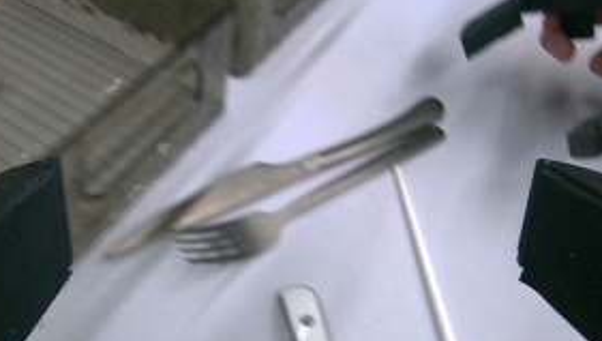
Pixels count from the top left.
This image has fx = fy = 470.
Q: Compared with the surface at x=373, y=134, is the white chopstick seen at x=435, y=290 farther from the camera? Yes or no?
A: No
